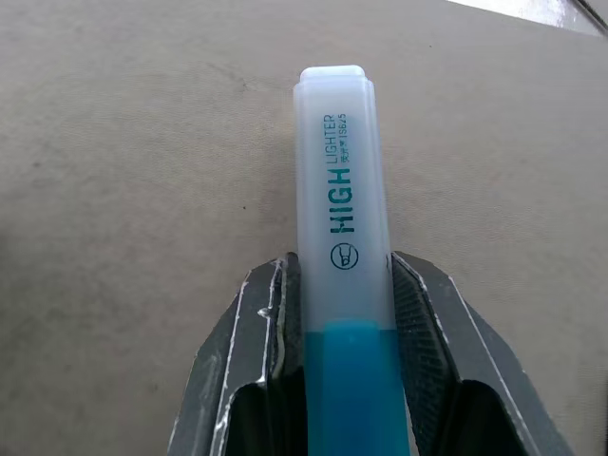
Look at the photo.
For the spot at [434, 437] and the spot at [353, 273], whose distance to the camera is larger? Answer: spot at [353, 273]
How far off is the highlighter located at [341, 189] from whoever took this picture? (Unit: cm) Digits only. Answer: 9.9
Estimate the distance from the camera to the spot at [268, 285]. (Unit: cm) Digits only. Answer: 8.0
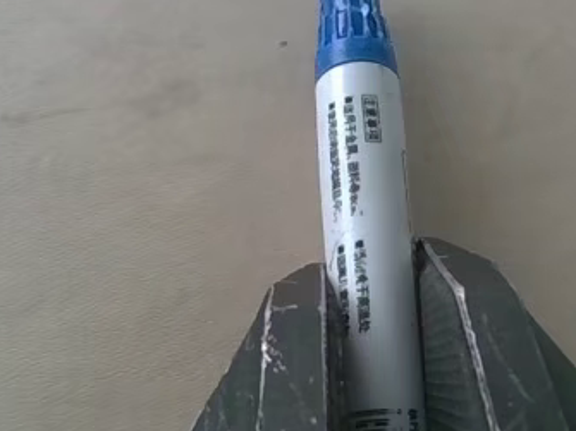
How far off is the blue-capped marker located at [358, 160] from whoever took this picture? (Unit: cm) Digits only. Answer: 10.1
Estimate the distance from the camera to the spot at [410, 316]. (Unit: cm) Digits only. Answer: 8.8
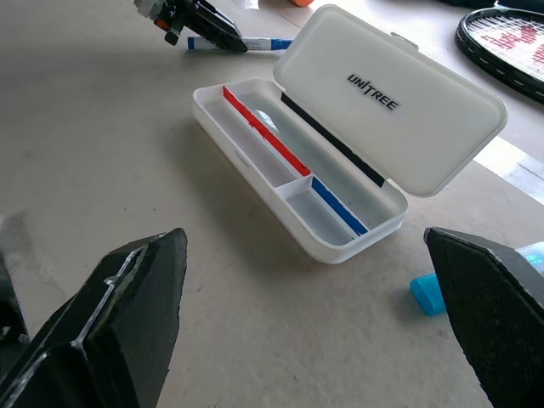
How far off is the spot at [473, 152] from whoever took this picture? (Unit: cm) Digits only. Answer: 22.0
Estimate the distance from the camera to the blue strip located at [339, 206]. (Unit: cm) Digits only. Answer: 24.1
